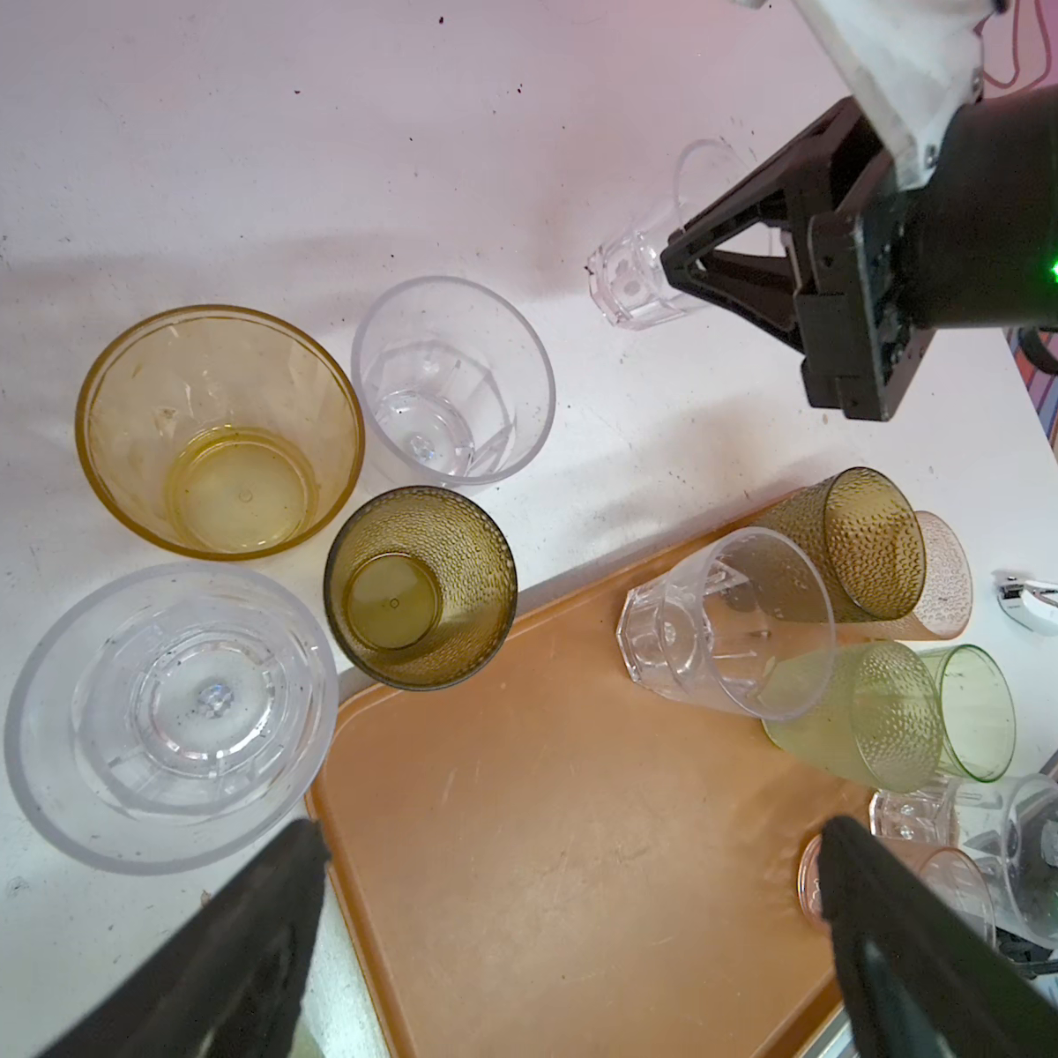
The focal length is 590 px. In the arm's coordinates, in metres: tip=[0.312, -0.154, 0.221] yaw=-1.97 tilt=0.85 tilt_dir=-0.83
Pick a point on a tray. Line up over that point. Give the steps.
Tray: pixel (569, 828)
Spot straight below the gripper: (371, 761)
Gap right in the image ≈ 0.101 m
Gap up in the image ≈ -0.034 m
Image right, in the arm's axes = (cos(yaw), sin(yaw)) = (cos(-1.97), sin(-1.97)) = (-0.389, -0.921)
Image up, in the arm's axes = (-sin(yaw), cos(yaw)) = (0.921, -0.389)
Move = gap right × image right + gap up × image up = 0.101 × (-0.389, -0.921) + (-0.034) × (0.921, -0.389) = (-0.071, -0.080) m
Target = tip + move = (0.312, -0.154) + (-0.071, -0.080) = (0.241, -0.234) m
Distance to move = √((-0.071)² + (-0.080)²) = 0.107 m
Lined up to begin with (within 0.02 m)? 0.107 ≥ 0.02, so no
